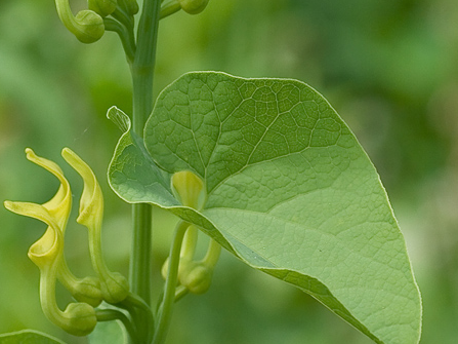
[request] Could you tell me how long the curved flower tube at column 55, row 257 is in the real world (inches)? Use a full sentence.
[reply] End to end, the curved flower tube at column 55, row 257 spans about 1.1 in.
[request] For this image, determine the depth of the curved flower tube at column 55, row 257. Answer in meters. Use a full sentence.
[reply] The distance from the camera to the curved flower tube at column 55, row 257 is 0.228 m.
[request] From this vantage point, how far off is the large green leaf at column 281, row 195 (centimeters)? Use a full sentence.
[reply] The distance between the lens and the large green leaf at column 281, row 195 is 22.0 cm.
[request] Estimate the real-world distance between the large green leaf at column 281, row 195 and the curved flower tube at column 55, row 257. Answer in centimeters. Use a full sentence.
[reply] From the large green leaf at column 281, row 195 to the curved flower tube at column 55, row 257 it is 3.5 cm.
